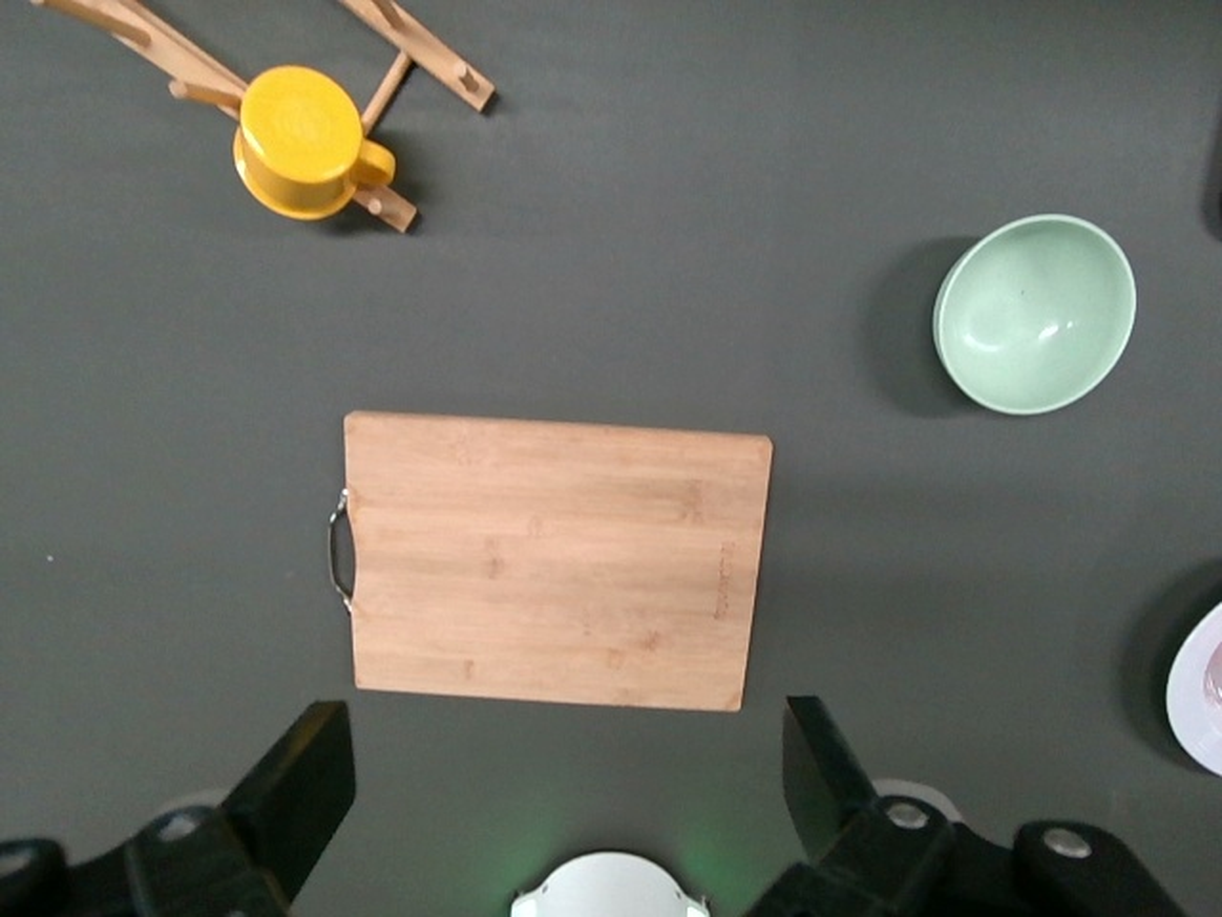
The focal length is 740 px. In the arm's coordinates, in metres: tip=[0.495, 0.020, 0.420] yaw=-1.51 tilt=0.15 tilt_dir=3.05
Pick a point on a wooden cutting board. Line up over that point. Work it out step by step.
Wooden cutting board: at (545, 562)
Spot straight below the gripper: (615, 418)
Gap right in the picture ≈ -0.059 m
Gap up in the picture ≈ -0.117 m
Picture right, in the arm's axes = (cos(yaw), sin(yaw)) = (cos(-1.51), sin(-1.51)) = (0.061, -0.998)
Picture up, in the arm's axes = (-sin(yaw), cos(yaw)) = (0.998, 0.061)
Move = gap right × picture right + gap up × picture up = -0.059 × (0.061, -0.998) + (-0.117) × (0.998, 0.061) = (-0.120, 0.052) m
Goal = tip + move = (0.495, 0.020) + (-0.120, 0.052) = (0.375, 0.072) m
Length of the move = √((-0.120)² + 0.052²) = 0.131 m
Lined up to begin with (within 0.02 m)? 0.131 ≥ 0.02, so no
